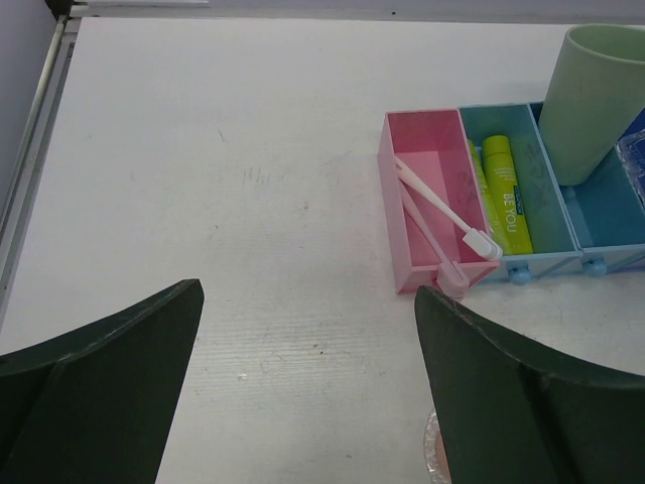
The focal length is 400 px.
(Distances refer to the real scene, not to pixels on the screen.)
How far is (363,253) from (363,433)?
168 millimetres

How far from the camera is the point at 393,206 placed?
0.383 m

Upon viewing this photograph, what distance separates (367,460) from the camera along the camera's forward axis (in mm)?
337

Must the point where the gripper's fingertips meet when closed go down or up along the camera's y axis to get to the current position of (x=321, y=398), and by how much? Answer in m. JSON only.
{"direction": "down", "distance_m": 0.119}

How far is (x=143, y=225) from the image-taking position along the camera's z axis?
409mm

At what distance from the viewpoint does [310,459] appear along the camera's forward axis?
336 mm

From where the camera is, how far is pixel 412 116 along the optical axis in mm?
392

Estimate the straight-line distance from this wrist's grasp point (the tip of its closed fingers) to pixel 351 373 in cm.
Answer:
23.8

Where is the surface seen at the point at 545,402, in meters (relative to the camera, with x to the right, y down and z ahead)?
(0.036, 0.025, 0.062)

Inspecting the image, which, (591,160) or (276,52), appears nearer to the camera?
(591,160)

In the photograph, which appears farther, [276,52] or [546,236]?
[276,52]

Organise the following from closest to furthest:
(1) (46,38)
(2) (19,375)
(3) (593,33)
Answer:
1. (2) (19,375)
2. (3) (593,33)
3. (1) (46,38)

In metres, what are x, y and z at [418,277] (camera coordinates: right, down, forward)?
(0.085, 0.027, 0.344)

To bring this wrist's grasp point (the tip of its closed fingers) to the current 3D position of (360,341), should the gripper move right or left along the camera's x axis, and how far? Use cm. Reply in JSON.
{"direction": "right", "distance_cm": 4.3}

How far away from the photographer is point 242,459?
1.095ft

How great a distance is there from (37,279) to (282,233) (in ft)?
0.800

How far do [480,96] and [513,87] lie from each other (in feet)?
0.161

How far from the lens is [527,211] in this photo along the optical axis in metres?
0.405

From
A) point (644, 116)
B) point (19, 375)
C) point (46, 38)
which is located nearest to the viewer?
point (19, 375)

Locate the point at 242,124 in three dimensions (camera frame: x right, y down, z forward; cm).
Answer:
(-9.1, -14.2, 46.1)

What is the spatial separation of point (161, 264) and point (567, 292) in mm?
412

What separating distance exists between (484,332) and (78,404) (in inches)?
3.50

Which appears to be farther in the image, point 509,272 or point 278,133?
point 278,133

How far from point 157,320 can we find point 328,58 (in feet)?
1.557

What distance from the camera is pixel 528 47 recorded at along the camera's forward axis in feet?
1.727

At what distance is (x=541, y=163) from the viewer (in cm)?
37.5

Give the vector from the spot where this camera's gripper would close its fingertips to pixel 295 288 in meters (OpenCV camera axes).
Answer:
(-0.019, 0.024, 0.241)
